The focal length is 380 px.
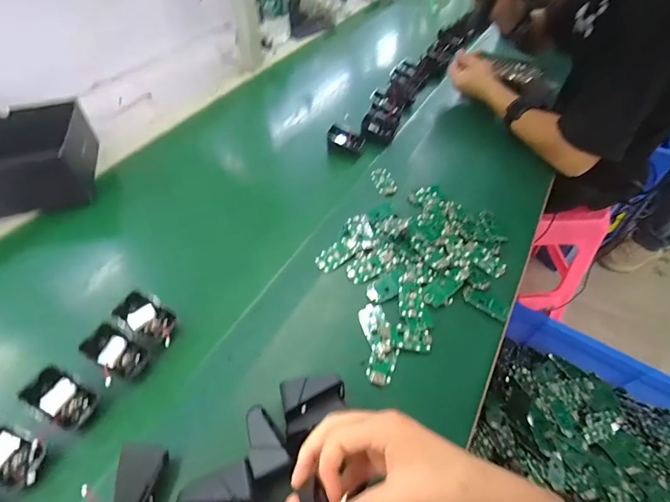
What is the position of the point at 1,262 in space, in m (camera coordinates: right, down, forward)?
(-0.468, 0.015, 0.533)

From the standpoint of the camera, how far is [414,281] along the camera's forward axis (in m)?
0.518

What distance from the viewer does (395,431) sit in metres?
0.272

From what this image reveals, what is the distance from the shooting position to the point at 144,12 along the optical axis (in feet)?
2.960

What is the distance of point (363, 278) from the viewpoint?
0.529 m

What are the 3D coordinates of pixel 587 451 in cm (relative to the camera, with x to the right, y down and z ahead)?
(46.9, 37.3, 70.6)

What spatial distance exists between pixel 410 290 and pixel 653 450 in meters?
0.610

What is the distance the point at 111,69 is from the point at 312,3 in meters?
0.619

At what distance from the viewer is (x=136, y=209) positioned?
0.663 meters

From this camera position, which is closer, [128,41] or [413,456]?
[413,456]

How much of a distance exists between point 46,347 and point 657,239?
1.925 metres

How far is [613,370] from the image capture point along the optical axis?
75.4 centimetres

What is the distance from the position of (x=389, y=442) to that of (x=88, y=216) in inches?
23.10

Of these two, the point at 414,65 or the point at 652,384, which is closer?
the point at 652,384

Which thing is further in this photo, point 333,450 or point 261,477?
point 261,477

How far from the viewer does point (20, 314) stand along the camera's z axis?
54.5 cm

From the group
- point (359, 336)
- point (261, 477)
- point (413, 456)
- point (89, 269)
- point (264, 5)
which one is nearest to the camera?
point (413, 456)

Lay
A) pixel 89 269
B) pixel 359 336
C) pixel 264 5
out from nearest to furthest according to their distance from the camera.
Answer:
pixel 359 336
pixel 89 269
pixel 264 5

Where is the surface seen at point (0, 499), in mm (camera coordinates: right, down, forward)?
(-308, 228, 349)

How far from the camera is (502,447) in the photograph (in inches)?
27.62

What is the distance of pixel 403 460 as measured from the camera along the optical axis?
264 mm

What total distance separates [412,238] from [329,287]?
145 millimetres

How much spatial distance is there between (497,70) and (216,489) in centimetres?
98.9
